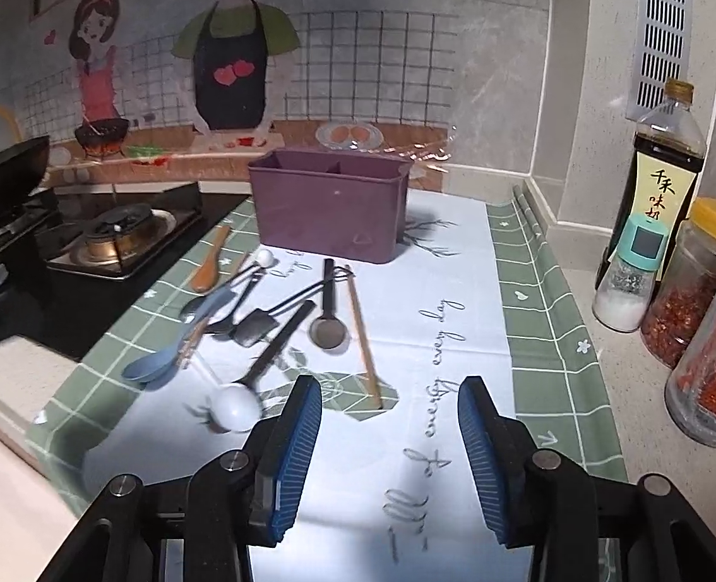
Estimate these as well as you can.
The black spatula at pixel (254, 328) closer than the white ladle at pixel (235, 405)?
no
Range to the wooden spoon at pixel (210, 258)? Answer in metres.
0.457
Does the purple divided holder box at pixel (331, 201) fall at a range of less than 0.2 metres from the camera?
no
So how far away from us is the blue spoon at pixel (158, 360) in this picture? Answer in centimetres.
30.7
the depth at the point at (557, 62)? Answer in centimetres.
43.0
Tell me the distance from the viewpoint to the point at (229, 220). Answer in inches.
21.6
